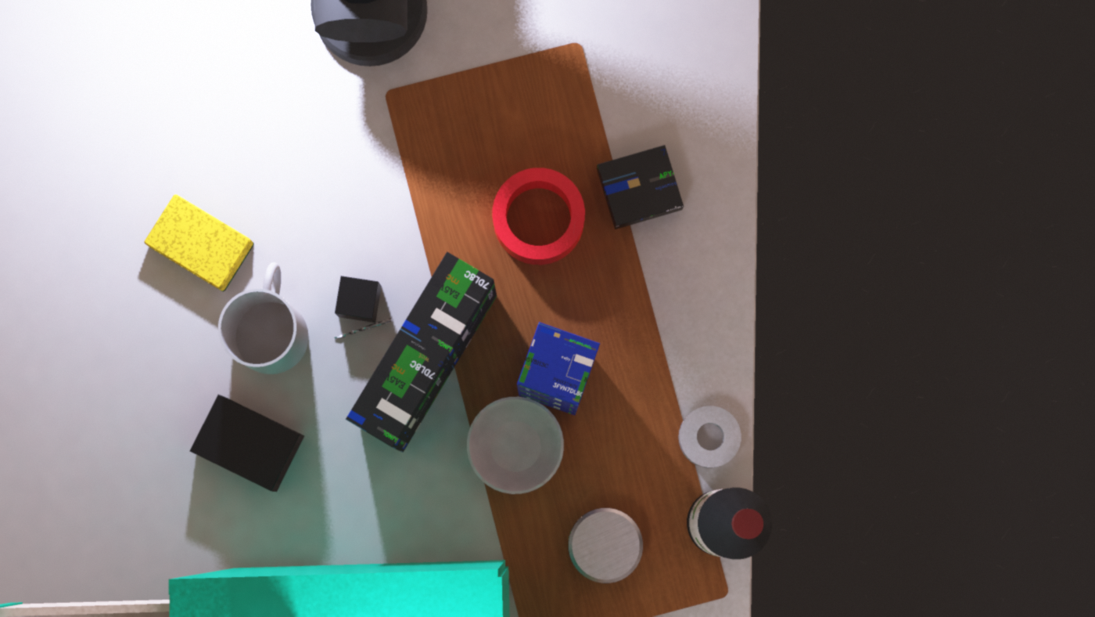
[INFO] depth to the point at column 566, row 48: 2.21 m
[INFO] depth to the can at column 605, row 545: 2.11 m
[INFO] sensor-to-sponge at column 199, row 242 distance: 2.15 m
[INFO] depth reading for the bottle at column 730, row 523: 1.88 m
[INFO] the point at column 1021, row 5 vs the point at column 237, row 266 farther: the point at column 1021, row 5
